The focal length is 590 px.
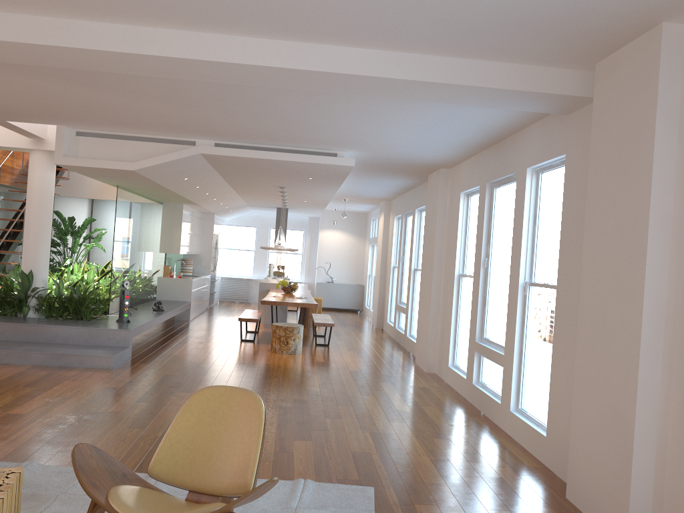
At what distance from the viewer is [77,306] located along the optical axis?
7.80 m

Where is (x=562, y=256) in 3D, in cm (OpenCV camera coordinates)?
(163, 0, 437)

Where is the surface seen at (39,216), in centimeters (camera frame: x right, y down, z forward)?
(-399, -52, 780)

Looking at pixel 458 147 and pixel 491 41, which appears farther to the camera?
pixel 458 147

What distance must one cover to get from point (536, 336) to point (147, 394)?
3621mm

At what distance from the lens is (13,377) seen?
5.99 metres

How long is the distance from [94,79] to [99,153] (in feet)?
7.71

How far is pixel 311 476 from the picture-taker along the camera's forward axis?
12.7ft

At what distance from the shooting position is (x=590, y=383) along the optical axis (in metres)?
3.60

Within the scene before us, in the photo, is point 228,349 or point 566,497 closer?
point 566,497

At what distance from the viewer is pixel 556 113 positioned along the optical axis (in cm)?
441

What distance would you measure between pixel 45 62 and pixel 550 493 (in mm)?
4440

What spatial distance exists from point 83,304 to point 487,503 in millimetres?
6044

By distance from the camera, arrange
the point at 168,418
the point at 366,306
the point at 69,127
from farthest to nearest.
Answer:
the point at 366,306 → the point at 69,127 → the point at 168,418

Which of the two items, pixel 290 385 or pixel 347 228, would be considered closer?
pixel 290 385

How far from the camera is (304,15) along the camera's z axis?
3.37m

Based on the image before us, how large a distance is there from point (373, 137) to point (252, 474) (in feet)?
13.7

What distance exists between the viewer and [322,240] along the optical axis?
53.6ft

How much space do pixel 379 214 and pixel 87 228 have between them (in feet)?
19.7

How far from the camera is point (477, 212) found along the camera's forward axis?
6490 millimetres

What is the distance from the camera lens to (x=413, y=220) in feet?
32.7

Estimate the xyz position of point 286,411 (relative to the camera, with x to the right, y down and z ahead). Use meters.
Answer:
(-0.50, 1.42, 5.40)

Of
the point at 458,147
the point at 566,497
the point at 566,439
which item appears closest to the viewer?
the point at 566,497
